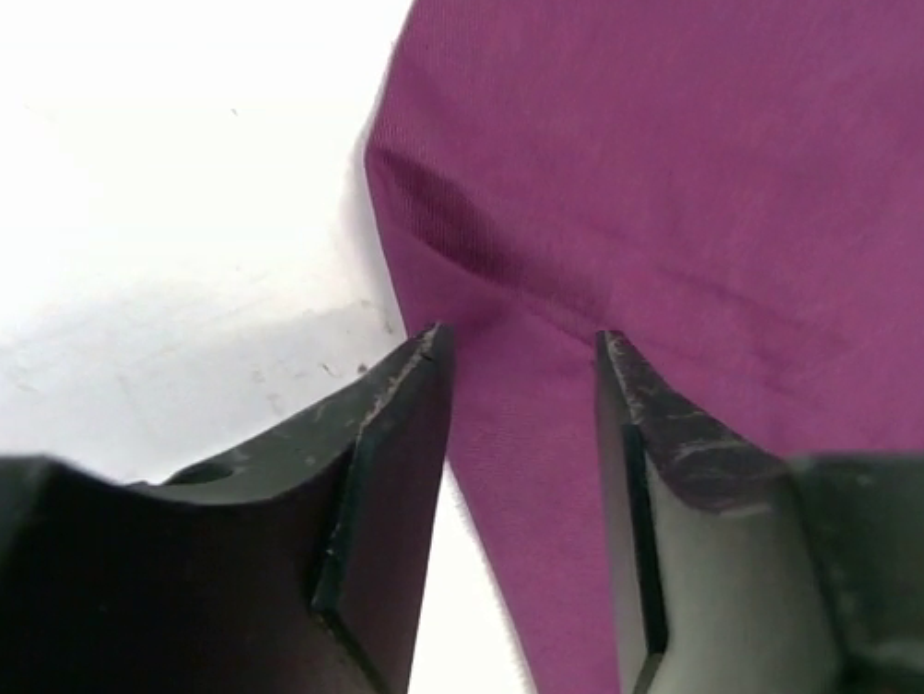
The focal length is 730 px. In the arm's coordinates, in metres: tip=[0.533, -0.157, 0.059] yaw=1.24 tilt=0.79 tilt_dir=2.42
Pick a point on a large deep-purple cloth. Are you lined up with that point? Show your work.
Large deep-purple cloth: at (768, 95)
Going straight down, the gripper lands at: (480, 311)
Gap right in the picture ≈ 0.080 m
Gap up in the picture ≈ 0.054 m
Picture right, in the arm's axes = (cos(yaw), sin(yaw)) = (cos(1.24), sin(1.24)) = (0.325, 0.946)
Picture up, in the arm's axes = (-sin(yaw), cos(yaw)) = (-0.946, 0.325)
Move = gap right × picture right + gap up × picture up = 0.080 × (0.325, 0.946) + 0.054 × (-0.946, 0.325) = (-0.025, 0.093) m
Goal = tip + move = (0.533, -0.157) + (-0.025, 0.093) = (0.508, -0.064) m
Distance to move = √((-0.025)² + 0.093²) = 0.096 m
Lined up (within 0.02 m)? 0.096 ≥ 0.02, so no
